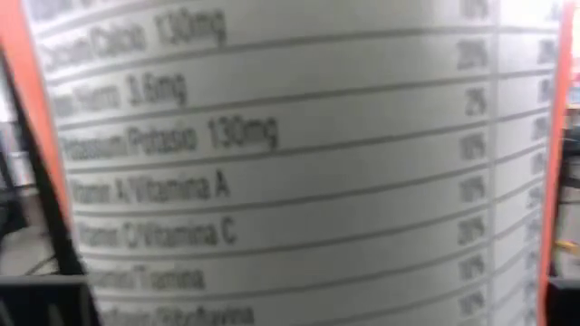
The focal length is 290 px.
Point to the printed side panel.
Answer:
(291, 163)

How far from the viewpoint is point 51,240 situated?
61.0 centimetres
